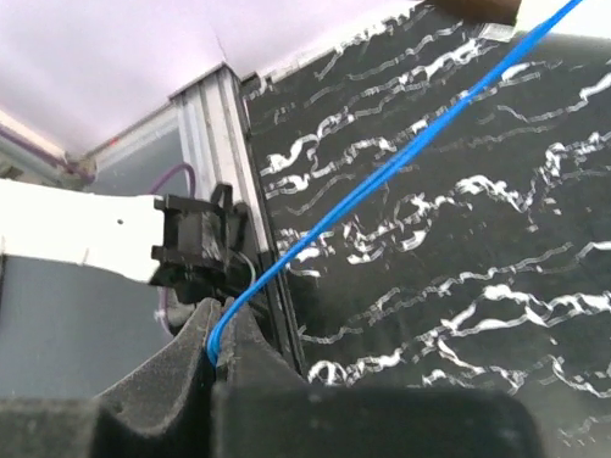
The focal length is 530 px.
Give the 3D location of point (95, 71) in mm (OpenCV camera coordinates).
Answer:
(-274, -206, 671)

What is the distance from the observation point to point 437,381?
0.455 m

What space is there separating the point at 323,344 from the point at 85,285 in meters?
0.353

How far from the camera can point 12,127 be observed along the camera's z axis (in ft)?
2.285

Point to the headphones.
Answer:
(429,135)

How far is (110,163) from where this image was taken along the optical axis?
75.9cm

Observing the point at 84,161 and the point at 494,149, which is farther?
the point at 84,161

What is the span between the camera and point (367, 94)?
0.606m

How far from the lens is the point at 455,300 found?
0.476 m

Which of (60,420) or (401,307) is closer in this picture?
(60,420)

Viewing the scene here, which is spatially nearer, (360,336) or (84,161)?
(360,336)

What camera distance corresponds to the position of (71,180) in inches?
29.94

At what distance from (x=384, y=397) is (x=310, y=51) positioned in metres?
0.679

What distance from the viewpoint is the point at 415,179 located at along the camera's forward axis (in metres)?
0.540

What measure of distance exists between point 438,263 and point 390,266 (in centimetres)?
4.4

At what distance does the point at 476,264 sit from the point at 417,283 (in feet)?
0.173

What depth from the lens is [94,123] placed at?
74.5 centimetres

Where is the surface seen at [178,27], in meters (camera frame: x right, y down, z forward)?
(-0.158, -0.250, 0.649)
